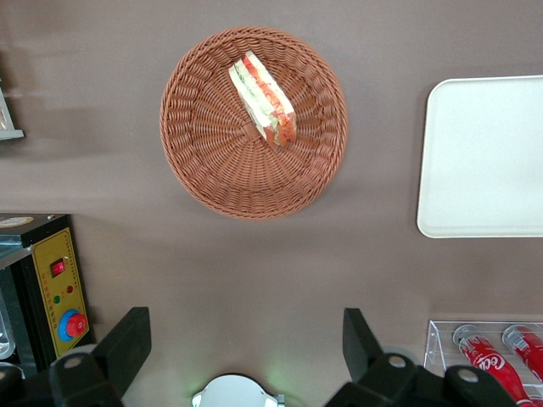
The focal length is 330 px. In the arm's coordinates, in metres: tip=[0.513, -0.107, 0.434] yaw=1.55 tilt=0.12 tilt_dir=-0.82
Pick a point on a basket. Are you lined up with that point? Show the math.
Basket: pixel (204, 162)
Where the gripper would land: (285, 178)
Error right in the picture ≈ -0.140 m
Error up in the picture ≈ 0.028 m
Picture right, in the arm's axes = (cos(yaw), sin(yaw)) = (cos(1.55), sin(1.55)) = (0.021, 1.000)
Picture up, in the arm's axes = (-sin(yaw), cos(yaw)) = (-1.000, 0.021)
Move = error right × picture right + error up × picture up = -0.140 × (0.021, 1.000) + 0.028 × (-1.000, 0.021) = (-0.031, -0.139) m
New position = tip + move = (0.513, -0.107) + (-0.031, -0.139) = (0.482, -0.246) m
Distance to move = √((-0.031)² + (-0.139)²) = 0.142 m
Lined up (within 0.02 m)? 0.142 ≥ 0.02, so no
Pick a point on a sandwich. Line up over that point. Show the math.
Sandwich: pixel (264, 101)
Where the gripper would land: (285, 178)
Error right in the picture ≈ -0.025 m
Error up in the picture ≈ 0.122 m
Picture right, in the arm's axes = (cos(yaw), sin(yaw)) = (cos(1.55), sin(1.55)) = (0.021, 1.000)
Picture up, in the arm's axes = (-sin(yaw), cos(yaw)) = (-1.000, 0.021)
Move = error right × picture right + error up × picture up = -0.025 × (0.021, 1.000) + 0.122 × (-1.000, 0.021) = (-0.123, -0.022) m
New position = tip + move = (0.513, -0.107) + (-0.123, -0.022) = (0.390, -0.129) m
Distance to move = √((-0.123)² + (-0.022)²) = 0.125 m
Lined up before moving (within 0.02 m)? 0.125 ≥ 0.02, so no
